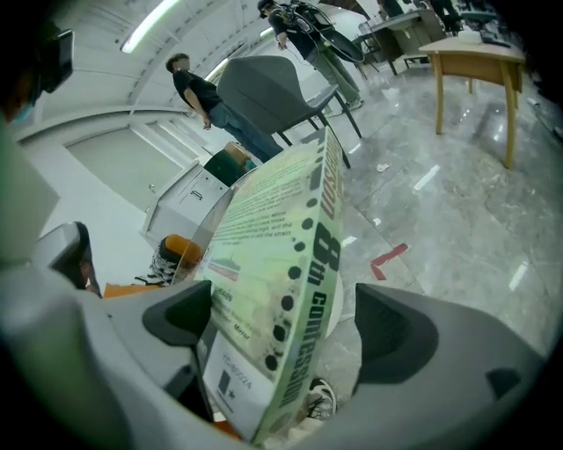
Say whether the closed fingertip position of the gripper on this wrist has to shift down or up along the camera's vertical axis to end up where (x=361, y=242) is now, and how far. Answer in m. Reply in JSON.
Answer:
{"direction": "down", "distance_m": 0.038}

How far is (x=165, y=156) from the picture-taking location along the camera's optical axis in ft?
6.434

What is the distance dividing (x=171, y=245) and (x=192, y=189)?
85.4cm

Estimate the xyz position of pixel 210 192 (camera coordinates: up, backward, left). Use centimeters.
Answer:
(31.7, -141.6, 79.3)

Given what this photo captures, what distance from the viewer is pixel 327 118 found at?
1413mm

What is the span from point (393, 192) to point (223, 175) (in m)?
2.278

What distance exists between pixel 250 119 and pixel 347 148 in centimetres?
69.8

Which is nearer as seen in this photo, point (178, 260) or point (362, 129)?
point (178, 260)

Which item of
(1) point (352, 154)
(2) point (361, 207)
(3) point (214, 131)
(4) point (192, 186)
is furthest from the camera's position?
(3) point (214, 131)

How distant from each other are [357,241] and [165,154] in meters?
3.253

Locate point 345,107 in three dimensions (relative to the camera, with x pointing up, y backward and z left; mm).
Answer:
(721, -652, -423)

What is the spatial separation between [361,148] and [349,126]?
472 millimetres

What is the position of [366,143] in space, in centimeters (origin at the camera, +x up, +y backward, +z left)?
(51.9, -74.0, -59.3)

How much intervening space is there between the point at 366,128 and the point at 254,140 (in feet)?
3.362

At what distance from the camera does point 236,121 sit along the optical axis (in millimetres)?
1046

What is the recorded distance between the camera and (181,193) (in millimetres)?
1029

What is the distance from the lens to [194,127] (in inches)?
133.07

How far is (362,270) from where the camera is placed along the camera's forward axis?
421 mm

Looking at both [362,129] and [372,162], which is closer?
[372,162]

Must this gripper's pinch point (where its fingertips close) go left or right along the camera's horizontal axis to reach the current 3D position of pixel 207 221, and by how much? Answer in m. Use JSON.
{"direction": "left", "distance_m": 0.299}

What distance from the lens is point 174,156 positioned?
2076 mm

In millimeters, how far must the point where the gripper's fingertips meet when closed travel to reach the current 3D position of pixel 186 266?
584

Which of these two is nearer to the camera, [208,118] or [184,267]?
[184,267]

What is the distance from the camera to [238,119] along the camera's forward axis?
1.021 meters

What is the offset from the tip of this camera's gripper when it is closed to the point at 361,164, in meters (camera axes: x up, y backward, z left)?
(0.379, -0.580, -0.492)

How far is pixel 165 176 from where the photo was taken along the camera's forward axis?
1741 millimetres

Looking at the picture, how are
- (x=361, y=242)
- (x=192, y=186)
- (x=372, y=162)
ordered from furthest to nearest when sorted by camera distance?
(x=192, y=186) > (x=372, y=162) > (x=361, y=242)
